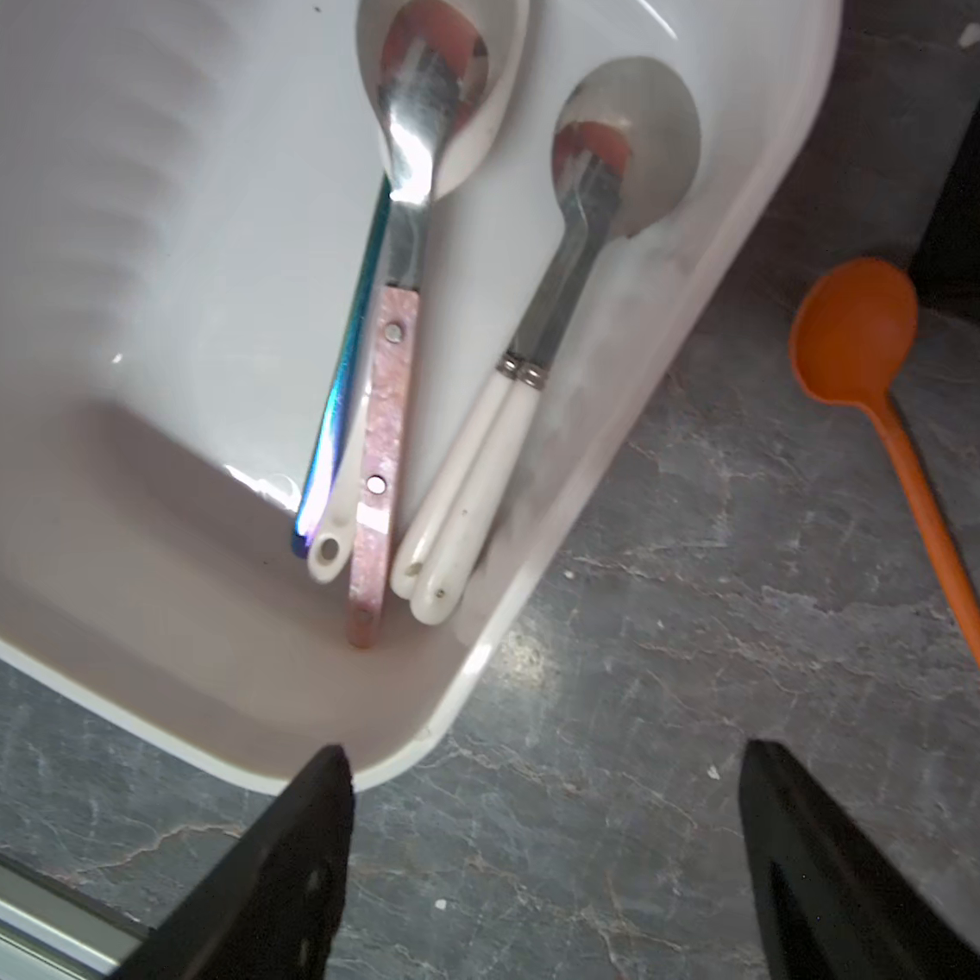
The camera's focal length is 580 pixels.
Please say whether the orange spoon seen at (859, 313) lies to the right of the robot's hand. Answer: yes
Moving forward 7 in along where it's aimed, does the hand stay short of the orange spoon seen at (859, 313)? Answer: no
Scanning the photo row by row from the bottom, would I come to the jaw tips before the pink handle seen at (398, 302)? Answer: yes
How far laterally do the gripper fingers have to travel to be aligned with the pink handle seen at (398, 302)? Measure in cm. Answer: left by 4.6 cm
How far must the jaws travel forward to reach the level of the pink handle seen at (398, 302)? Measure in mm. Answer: 112 mm
